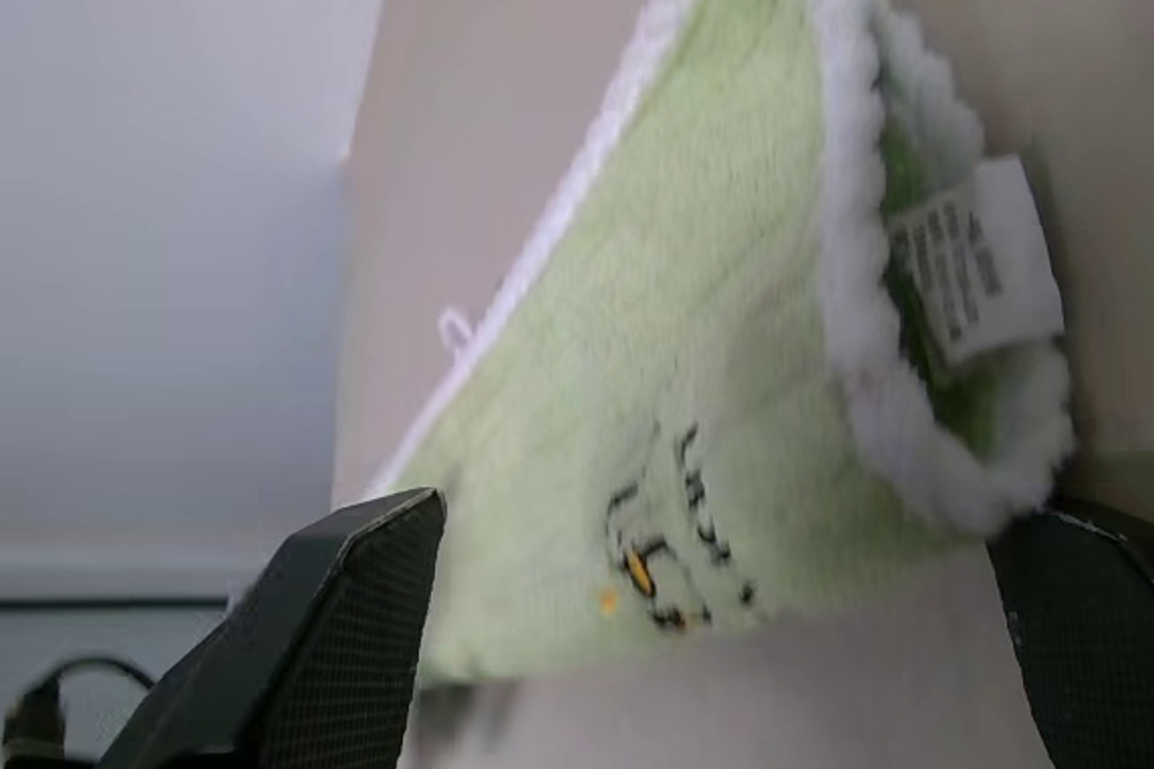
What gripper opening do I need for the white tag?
Approx. 1.3 centimeters.
